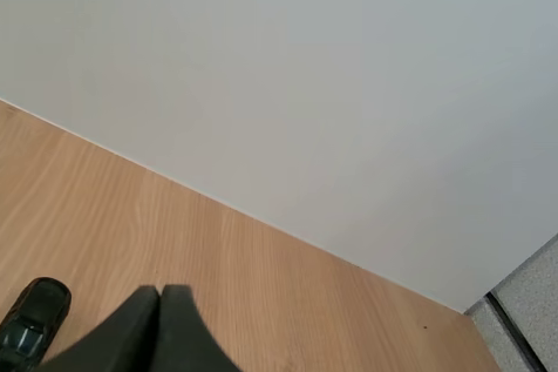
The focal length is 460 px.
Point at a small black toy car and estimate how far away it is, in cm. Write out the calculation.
Pixel: (22, 332)
Edge pixels: (1, 323), (46, 351)
Size in the image = sqrt((46 - 1)^2 + (351 - 323)^2) = 53 px
Physical size ≈ 2.7 cm
Distance from the camera = focal length * physical size / size in the image = 460 * 2.7 / 53 = 23.4 cm
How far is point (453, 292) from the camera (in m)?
0.524
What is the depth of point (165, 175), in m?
0.447
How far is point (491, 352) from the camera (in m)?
0.504
